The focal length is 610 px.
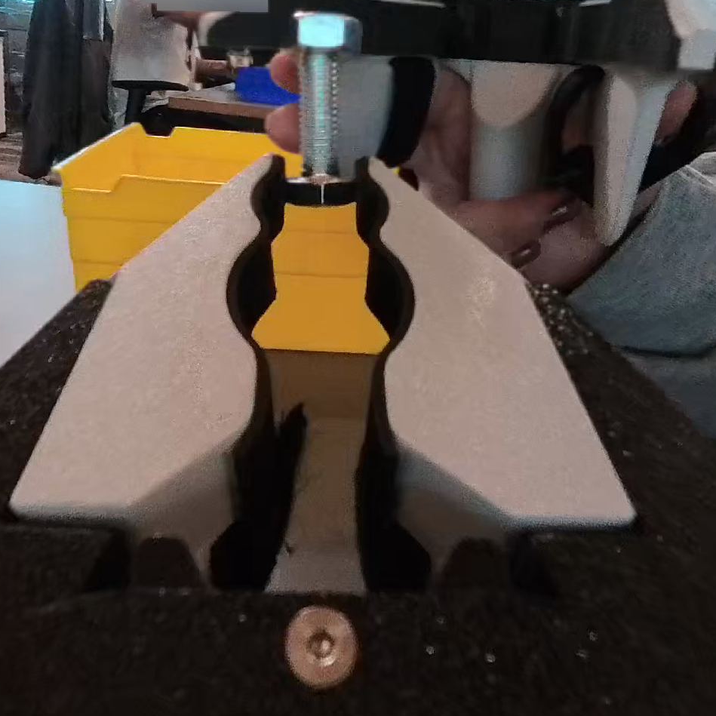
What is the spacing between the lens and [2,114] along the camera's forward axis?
12.992 feet

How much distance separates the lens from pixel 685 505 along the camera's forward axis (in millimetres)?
72

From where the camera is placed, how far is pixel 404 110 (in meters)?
0.19

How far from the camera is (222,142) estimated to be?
48.3 centimetres

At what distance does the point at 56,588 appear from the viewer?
61 millimetres

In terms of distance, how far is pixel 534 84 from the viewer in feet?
0.59

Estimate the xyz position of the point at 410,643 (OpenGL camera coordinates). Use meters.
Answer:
(0.004, -0.022, -0.057)

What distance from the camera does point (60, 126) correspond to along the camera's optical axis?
5.824ft

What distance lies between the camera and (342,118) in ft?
0.55

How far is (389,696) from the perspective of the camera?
0.178 ft
